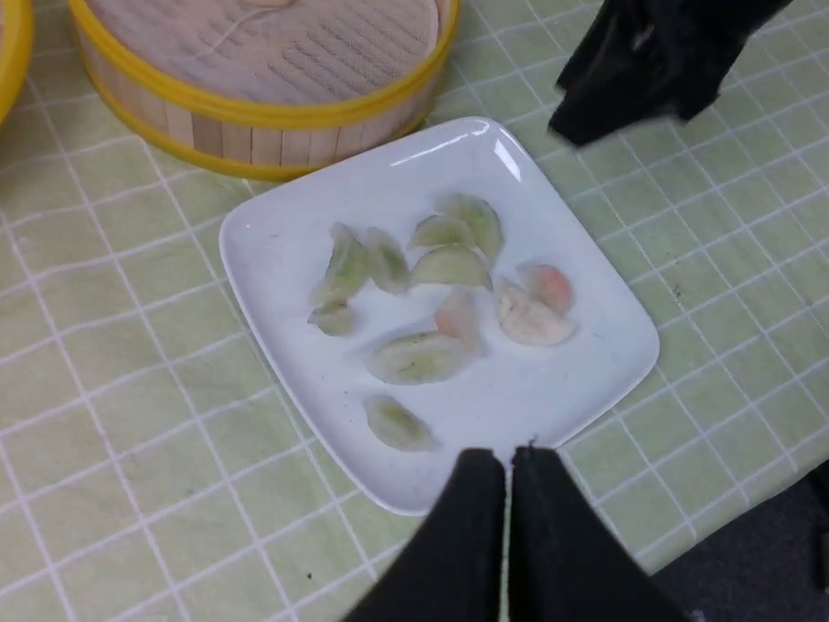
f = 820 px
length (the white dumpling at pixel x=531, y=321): 50 millimetres
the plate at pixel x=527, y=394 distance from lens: 535 millimetres
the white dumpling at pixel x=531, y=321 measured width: 31 millimetres
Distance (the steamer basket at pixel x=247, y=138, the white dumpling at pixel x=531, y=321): 215 millimetres
